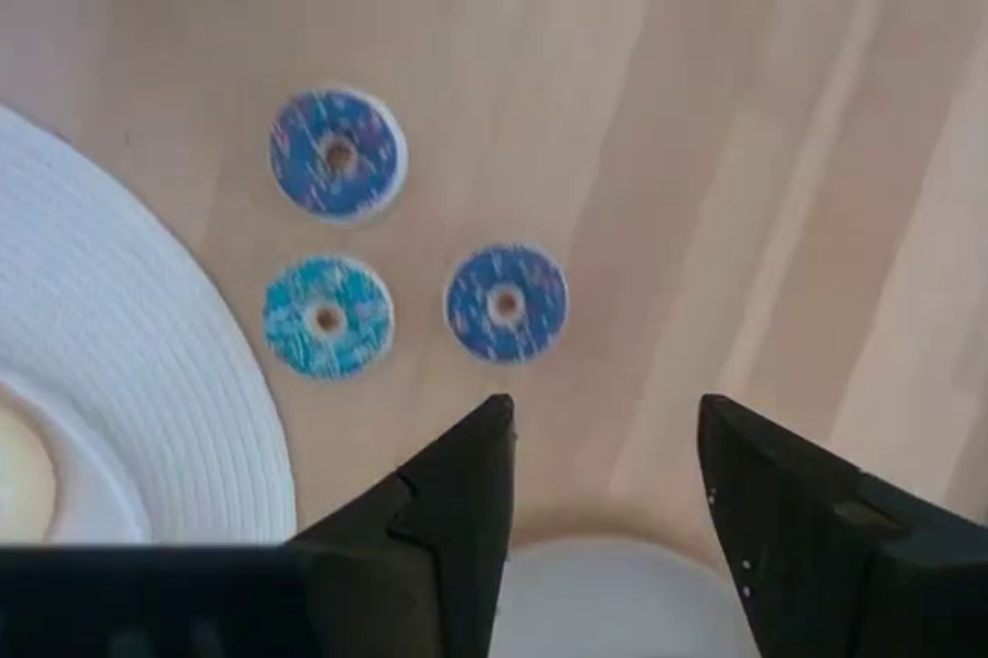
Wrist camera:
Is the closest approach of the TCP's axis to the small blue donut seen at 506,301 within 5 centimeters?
Yes
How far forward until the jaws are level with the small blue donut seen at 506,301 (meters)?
0.129 meters forward.
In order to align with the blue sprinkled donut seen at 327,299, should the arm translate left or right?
Left, as far as I can tell.
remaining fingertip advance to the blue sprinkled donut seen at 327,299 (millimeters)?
I'd say 119 millimeters.
